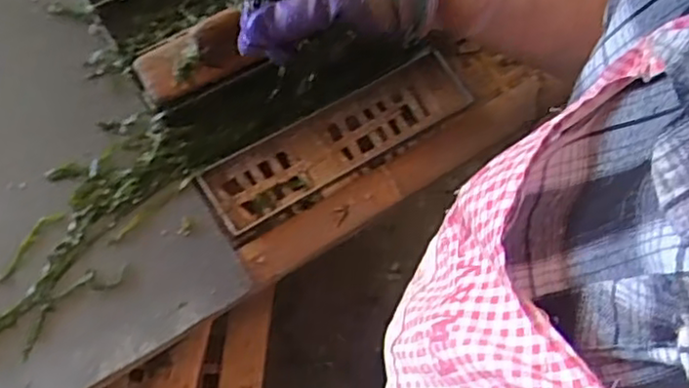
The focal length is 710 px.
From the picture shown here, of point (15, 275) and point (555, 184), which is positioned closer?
point (555, 184)

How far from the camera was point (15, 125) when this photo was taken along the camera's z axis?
0.59 meters

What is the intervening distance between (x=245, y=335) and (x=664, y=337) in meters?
0.41

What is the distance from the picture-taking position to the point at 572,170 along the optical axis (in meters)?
0.33

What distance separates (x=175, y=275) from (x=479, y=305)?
29.1 cm

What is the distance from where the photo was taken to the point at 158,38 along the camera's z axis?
2.076 ft

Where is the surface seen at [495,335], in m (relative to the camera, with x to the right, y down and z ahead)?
(0.070, 0.066, 0.328)

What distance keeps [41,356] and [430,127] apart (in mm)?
368

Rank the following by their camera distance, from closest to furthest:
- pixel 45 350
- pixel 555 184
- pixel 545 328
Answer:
pixel 545 328
pixel 555 184
pixel 45 350

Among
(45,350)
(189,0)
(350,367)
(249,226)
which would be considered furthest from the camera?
(350,367)

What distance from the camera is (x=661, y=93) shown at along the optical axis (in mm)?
296

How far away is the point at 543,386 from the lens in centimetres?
28.5

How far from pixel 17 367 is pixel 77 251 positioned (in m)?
0.10

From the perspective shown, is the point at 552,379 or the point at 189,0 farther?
the point at 189,0

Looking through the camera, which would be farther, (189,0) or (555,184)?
(189,0)

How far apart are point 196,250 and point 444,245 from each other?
236mm

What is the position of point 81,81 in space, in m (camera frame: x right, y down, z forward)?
(-0.229, -0.098, 0.617)

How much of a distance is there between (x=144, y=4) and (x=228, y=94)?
0.12 meters

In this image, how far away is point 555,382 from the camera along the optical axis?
11.19 inches

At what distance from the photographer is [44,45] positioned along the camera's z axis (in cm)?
62.2

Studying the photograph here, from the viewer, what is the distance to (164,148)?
1.918 ft

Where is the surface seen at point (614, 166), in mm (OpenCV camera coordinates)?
(117, -12, 306)

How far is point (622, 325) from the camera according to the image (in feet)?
0.89
